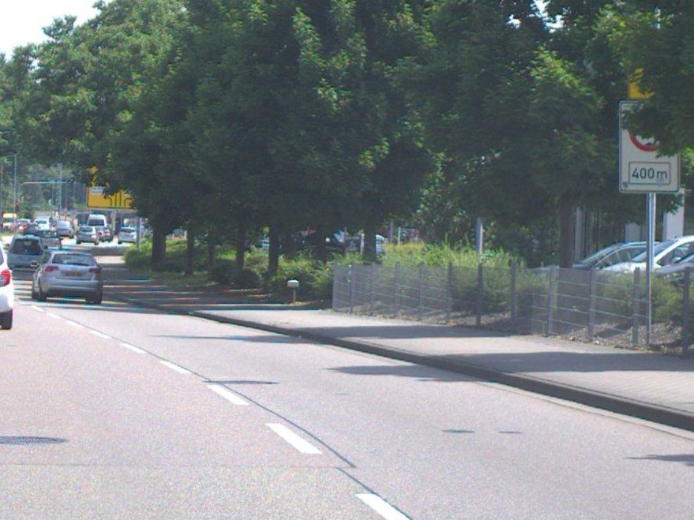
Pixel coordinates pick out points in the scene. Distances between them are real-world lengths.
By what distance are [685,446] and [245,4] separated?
59.9 m

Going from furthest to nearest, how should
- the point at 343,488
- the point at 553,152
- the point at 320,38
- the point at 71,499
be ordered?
the point at 320,38 → the point at 553,152 → the point at 343,488 → the point at 71,499

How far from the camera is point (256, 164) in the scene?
66.1 meters

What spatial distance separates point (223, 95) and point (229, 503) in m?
50.9

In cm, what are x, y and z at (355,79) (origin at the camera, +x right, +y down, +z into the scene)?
(20, -419, 6315)

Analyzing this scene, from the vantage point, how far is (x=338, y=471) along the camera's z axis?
59.4 ft

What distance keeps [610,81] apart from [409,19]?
68.4 feet

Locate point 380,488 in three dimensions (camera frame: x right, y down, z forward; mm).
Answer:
(205, 1415, 16919)

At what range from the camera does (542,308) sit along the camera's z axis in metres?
44.2

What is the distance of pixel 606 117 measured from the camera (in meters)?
43.9

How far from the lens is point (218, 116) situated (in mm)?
66254

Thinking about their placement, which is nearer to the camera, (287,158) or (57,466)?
(57,466)

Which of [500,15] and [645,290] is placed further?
[500,15]

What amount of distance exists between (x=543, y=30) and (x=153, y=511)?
30.0 meters

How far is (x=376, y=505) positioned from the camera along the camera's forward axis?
1588 cm

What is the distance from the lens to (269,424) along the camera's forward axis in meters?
22.5

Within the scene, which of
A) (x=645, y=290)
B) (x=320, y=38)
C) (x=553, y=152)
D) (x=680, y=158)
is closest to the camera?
(x=680, y=158)

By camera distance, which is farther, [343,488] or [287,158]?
[287,158]

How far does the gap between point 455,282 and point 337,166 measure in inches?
515

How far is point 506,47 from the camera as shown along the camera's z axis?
4456cm

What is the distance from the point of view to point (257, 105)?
6573cm

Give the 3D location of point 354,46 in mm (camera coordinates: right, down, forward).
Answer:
(187, -4960, 63491)

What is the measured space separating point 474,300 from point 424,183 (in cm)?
1557
